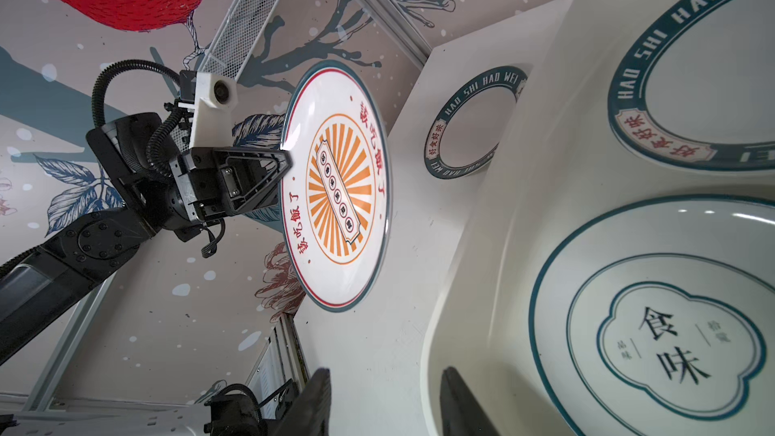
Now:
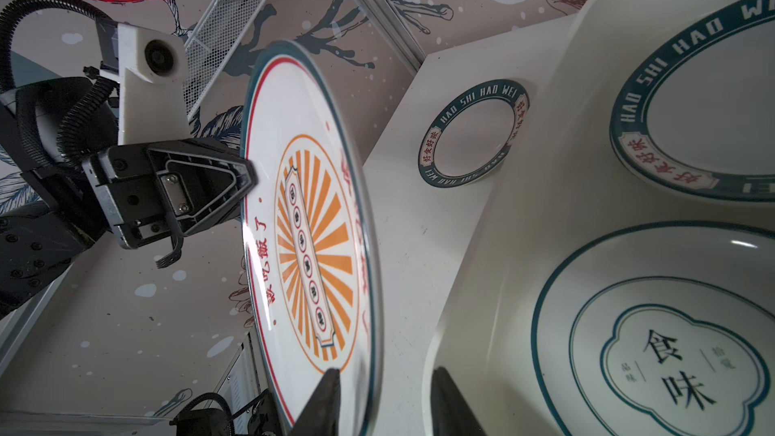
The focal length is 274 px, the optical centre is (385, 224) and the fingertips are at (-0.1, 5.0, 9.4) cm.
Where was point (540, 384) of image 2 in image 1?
[537, 364]
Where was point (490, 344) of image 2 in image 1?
[490, 328]
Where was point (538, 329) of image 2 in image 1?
[536, 311]
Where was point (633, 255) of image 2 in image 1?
[631, 232]
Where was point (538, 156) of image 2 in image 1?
[532, 140]
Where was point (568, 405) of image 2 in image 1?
[564, 384]
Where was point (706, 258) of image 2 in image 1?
[705, 232]
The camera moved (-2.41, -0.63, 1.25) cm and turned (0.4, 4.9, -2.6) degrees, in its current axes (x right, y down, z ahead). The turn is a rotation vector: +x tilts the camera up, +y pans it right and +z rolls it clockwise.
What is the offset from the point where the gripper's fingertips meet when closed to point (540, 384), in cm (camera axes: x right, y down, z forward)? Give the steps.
Same point in image 1: (537, 364)
Lens distortion: small
With the camera's turn undone = (537, 364) rotated by (-0.4, -4.9, 2.6) degrees = (502, 367)
Parallax in x = 502 − 540 = -38 px
Pixels from centre = 502 − 385 = 117 px
Depth = (focal length × move right − pixels from centre × move ahead) / parallax = (274 × (-2.41) − 117 × 1.25) / (-38) = (-660.34 − 146.25) / (-38) = -806.59 / (-38) = 21.2 cm
Right of the camera ≈ 12.1 cm
Down from the camera ≈ 11.7 cm
From the fingertips = (right, down, depth) − fingertips = (12.1, 11.7, 21.2) − (-0.1, 5.0, 9.4) = (12.2, 6.7, 11.8) cm
Between the fingers? no
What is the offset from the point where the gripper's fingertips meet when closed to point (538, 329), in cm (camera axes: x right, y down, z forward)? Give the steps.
Same point in image 1: (536, 311)
Lens distortion: small
With the camera's turn undone = (536, 311) rotated by (-0.4, -4.9, 2.6) degrees = (503, 315)
Parallax in x = 503 − 538 = -35 px
Pixels from centre = 503 − 385 = 118 px
Depth = (focal length × move right − pixels from centre × move ahead) / parallax = (274 × (-2.41) − 118 × 1.25) / (-35) = (-660.34 − 147.5) / (-35) = -807.84 / (-35) = 23.1 cm
Right of the camera ≈ 13.0 cm
Down from the camera ≈ 8.3 cm
From the fingertips = (right, down, depth) − fingertips = (13.0, 8.3, 23.1) − (-0.1, 5.0, 9.4) = (13.1, 3.3, 13.7) cm
Between the fingers? no
